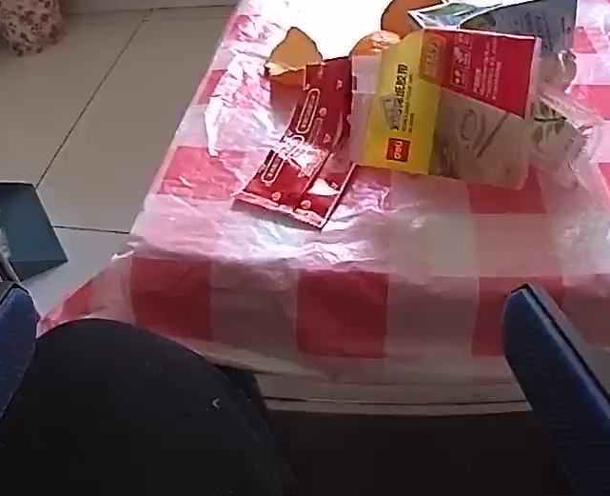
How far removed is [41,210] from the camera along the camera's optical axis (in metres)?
1.000

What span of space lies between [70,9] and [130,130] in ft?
2.131

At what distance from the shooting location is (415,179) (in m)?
0.410

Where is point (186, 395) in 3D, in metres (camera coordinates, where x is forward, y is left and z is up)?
(0.226, 0.045, -0.060)

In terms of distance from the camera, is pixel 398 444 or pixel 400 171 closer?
pixel 400 171

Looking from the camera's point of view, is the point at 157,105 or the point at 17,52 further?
the point at 17,52

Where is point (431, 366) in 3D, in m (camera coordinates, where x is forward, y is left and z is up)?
(0.359, -0.079, -0.076)

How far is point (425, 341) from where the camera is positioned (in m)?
0.356

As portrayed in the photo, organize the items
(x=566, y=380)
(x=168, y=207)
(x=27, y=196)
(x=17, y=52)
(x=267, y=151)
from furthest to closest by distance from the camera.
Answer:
(x=17, y=52) → (x=27, y=196) → (x=267, y=151) → (x=168, y=207) → (x=566, y=380)

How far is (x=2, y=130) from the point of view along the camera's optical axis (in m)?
1.187

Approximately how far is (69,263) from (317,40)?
2.003 feet

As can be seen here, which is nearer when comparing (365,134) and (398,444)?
(365,134)

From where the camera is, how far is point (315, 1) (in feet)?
1.987

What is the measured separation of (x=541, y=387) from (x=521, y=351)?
0.011 meters

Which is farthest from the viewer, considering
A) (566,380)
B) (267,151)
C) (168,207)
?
(267,151)

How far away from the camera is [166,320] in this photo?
37.1cm

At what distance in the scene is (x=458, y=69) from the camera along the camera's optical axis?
358 mm

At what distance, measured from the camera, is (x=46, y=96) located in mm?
1272

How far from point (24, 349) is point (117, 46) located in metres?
1.468

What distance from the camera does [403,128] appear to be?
0.377 meters

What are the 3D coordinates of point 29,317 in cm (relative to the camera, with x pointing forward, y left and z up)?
(10.9, 5.5, -1.6)

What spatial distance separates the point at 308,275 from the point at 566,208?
185 millimetres

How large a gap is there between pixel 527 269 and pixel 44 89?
1.273m
